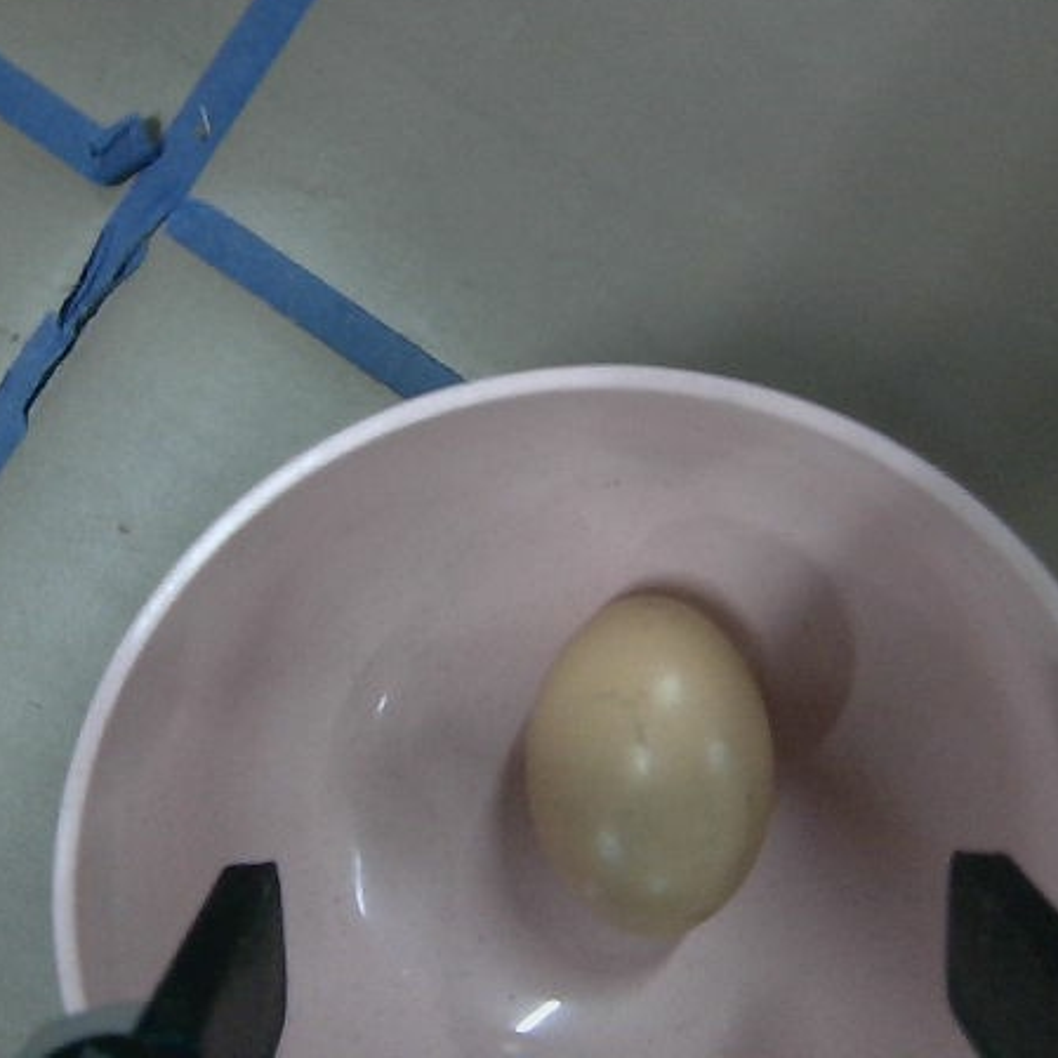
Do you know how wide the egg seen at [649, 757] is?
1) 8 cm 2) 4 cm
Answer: 2) 4 cm
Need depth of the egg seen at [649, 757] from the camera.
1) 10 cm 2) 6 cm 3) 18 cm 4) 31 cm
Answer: 3) 18 cm
